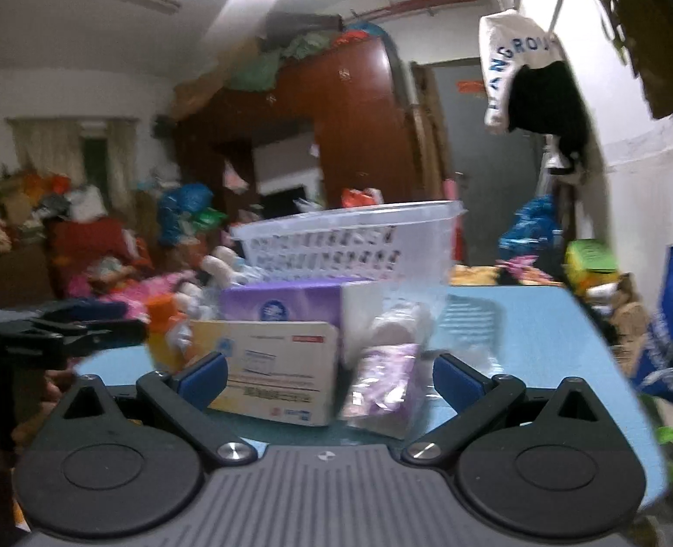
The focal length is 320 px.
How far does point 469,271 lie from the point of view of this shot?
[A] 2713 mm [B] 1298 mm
B
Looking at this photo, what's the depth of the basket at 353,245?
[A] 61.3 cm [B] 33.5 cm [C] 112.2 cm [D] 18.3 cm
B
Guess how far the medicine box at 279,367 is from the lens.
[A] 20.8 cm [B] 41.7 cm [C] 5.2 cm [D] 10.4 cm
A
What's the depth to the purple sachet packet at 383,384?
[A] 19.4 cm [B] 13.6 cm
A
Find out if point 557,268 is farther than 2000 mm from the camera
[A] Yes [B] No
B
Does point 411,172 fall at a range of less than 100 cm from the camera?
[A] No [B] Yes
A
